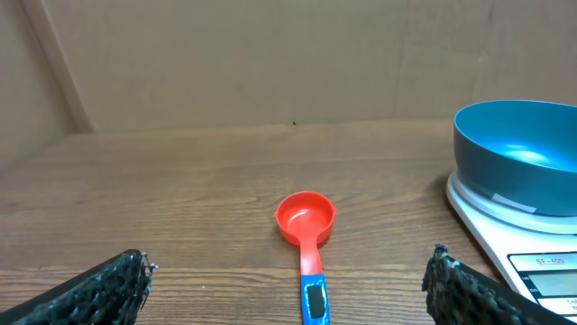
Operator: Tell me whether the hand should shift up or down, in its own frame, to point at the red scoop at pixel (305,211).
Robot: Down.
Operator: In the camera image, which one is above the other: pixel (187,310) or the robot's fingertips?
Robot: The robot's fingertips.
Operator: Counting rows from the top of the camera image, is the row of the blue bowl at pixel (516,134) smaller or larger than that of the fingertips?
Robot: Smaller.
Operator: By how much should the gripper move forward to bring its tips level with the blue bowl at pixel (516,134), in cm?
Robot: Roughly 27.8 centimetres.
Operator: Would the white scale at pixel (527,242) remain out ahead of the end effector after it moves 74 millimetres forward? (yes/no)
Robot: Yes.
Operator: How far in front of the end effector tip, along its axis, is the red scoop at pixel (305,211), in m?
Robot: Roughly 0.214 metres.
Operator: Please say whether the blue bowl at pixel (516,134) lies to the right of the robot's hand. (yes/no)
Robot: Yes.
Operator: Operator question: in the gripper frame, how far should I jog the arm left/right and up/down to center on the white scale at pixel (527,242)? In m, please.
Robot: 0.225 metres to the right and 0.115 metres down.
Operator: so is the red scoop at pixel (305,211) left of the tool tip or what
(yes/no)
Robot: No.
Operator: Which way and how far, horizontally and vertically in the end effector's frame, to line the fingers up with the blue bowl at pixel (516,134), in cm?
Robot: 28.8 centimetres to the right and 5.8 centimetres down.
